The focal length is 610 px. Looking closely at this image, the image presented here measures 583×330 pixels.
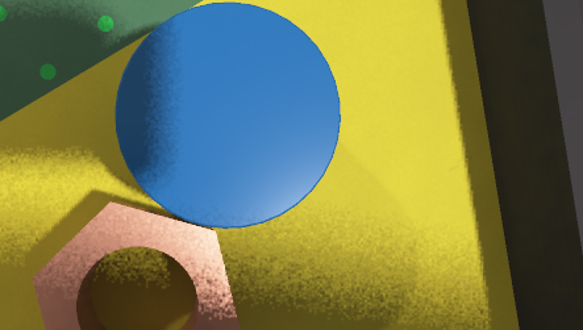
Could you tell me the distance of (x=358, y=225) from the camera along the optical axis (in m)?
0.149

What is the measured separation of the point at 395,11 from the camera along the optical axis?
0.153 m

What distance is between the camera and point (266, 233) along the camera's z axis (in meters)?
0.145

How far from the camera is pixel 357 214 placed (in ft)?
0.489

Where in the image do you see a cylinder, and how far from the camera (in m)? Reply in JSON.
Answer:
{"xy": [228, 115], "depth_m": 0.108}

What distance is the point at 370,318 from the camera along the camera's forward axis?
14.8cm

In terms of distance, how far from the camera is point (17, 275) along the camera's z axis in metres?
0.133

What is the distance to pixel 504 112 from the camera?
14.7 cm

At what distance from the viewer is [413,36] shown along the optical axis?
0.154 metres
